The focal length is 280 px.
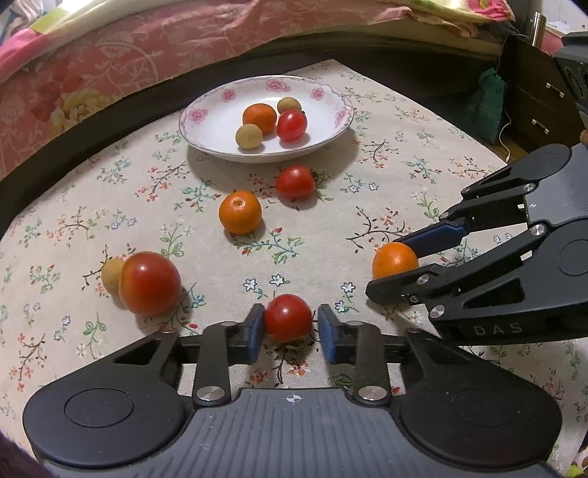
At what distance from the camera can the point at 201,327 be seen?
16.5cm

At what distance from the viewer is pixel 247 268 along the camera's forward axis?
0.19m

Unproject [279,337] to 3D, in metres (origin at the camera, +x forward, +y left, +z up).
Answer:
(0.145, 0.007, -0.049)

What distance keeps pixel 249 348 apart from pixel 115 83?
350 mm

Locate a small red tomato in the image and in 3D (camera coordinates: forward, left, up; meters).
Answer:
(288,322), at (0.142, 0.003, -0.039)

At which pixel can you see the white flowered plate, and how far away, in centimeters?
[331,106], 28.1 centimeters

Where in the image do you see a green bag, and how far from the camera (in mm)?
[488,106], 743 mm

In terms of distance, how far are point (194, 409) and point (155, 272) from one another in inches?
4.46

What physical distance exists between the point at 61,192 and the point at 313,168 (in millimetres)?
305

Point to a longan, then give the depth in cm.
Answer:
[110,276], 16.1 cm

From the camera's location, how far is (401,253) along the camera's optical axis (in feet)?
0.53

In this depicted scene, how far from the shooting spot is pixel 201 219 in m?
0.22

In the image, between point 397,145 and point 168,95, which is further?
point 168,95

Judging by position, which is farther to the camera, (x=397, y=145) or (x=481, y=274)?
(x=397, y=145)

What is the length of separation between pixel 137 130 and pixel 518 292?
408mm

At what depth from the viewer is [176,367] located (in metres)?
0.08

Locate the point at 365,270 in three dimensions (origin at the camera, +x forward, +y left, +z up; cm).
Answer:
(18.9, -5.1, -1.5)

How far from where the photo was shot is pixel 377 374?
66 millimetres

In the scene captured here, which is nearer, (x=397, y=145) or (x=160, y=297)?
(x=160, y=297)

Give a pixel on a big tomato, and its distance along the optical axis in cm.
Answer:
(149, 283), 14.5 cm

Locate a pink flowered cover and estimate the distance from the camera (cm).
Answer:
[129,54], 23.5 cm

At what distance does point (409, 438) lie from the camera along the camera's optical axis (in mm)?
42

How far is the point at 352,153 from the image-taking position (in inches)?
10.40
